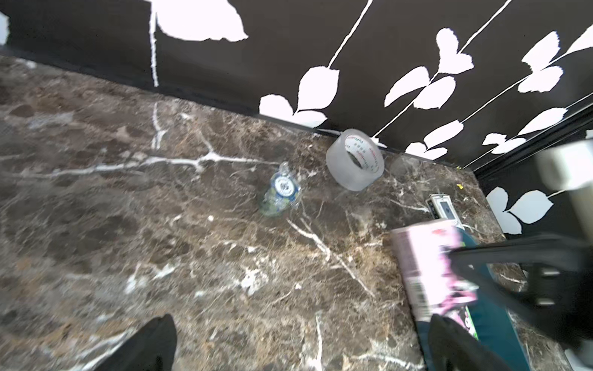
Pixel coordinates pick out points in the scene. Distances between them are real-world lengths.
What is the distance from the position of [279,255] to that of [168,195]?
15.1 centimetres

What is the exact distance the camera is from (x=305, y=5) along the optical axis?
12.74 inches

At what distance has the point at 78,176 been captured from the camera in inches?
10.61

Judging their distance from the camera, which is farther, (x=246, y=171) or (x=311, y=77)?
(x=311, y=77)

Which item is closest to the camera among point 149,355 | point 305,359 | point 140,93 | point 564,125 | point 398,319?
point 149,355

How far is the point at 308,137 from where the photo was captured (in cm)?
46.6

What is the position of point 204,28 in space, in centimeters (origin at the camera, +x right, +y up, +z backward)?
(-11.8, 18.9, -33.2)

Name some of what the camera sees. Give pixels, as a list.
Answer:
- translucent grey tape roll [355, 158]

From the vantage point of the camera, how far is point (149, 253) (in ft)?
0.876

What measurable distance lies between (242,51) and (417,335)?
0.470 meters

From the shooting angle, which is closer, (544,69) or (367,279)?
(367,279)

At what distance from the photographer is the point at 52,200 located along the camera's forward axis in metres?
0.251

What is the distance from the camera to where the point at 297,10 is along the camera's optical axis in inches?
12.89

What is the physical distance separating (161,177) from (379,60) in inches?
14.23

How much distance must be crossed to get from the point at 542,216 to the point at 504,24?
0.544m

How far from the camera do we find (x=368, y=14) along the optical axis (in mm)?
342

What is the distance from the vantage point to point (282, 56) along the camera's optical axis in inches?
14.96

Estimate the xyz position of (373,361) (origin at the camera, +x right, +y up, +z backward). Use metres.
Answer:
(0.101, -0.214, -0.326)
